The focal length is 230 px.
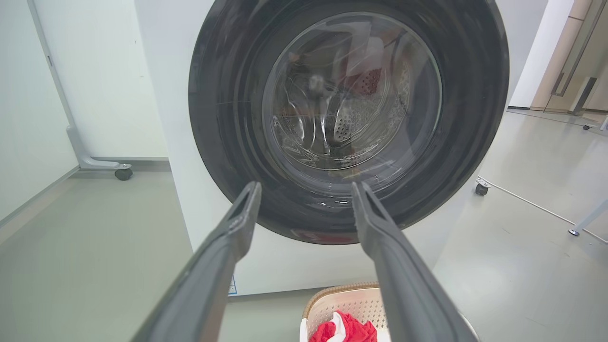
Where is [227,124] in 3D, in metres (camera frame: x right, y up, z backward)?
(-0.116, 0.085, -0.345)

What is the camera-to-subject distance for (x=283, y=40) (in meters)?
0.30

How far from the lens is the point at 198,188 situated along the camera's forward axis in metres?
0.41

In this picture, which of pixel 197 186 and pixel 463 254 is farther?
pixel 463 254

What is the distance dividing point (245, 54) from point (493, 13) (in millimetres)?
332

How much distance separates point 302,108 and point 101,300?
65.6cm

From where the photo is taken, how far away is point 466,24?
0.979ft

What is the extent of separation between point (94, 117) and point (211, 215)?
812mm

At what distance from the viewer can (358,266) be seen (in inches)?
23.29

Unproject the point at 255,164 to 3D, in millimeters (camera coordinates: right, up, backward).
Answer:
(-84, 28, -392)

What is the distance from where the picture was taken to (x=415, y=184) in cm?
43.6

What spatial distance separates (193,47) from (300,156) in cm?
23.6

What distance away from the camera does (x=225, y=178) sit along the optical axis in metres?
0.39

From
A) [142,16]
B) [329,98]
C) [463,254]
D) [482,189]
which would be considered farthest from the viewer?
[482,189]

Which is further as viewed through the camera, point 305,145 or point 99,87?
point 99,87

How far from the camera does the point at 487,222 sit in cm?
92.6

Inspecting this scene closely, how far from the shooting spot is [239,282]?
0.57 m

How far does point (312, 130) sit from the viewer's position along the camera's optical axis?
42.5cm

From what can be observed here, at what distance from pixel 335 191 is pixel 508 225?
918 mm

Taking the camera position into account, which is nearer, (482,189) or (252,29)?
(252,29)

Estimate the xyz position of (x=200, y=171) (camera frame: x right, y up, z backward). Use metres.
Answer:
(-0.177, 0.017, -0.393)

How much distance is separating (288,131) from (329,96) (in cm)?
9.3

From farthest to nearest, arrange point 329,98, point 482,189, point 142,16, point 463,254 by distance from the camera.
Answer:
point 482,189 > point 463,254 > point 329,98 > point 142,16
